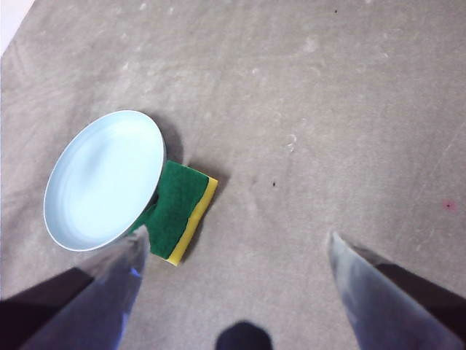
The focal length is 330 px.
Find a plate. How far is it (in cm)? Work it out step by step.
Location: (105, 174)
Edges: (60, 245), (146, 116)
Size in pixels = sqrt((146 - 60)^2 + (245 - 116)^2) = 155 px
Physical size ≈ 19.6 cm
Depth = focal length * physical size / size in pixels = 330 * 19.6 / 155 = 41.7 cm
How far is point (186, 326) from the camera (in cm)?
32.9
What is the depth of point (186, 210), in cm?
35.1
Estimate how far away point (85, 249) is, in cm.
37.9
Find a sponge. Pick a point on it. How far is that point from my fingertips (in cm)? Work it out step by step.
Where the fingertips would meet: pixel (238, 237), depth ≈ 13.4 cm
Sponge: pixel (185, 191), depth ≈ 35.5 cm
Forward = object depth - fingertip depth = 35.5 - 13.4 = 22.1 cm
Right of the fingertips ≈ -5.8 cm
Down from the fingertips ≈ -0.7 cm
Distance = sqrt(forward^2 + right^2 + down^2) = sqrt(22.1^2 + (-5.8)^2 + (-0.7)^2) = 22.9 cm
